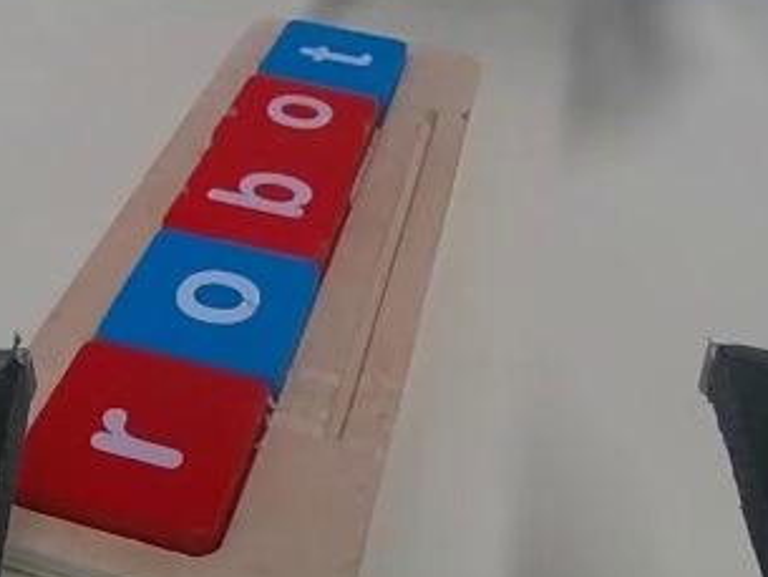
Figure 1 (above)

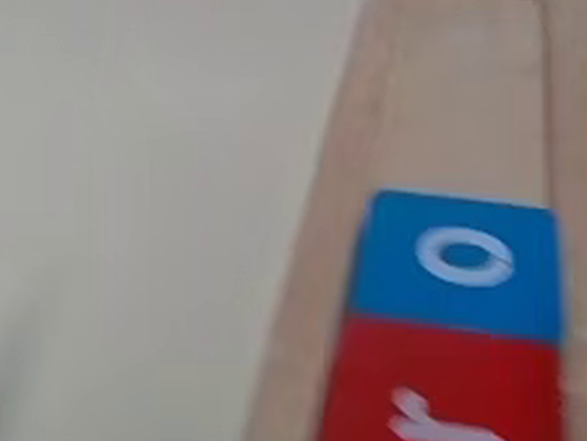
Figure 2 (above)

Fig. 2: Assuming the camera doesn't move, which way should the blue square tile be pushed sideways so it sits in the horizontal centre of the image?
left
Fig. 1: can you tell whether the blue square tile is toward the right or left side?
left
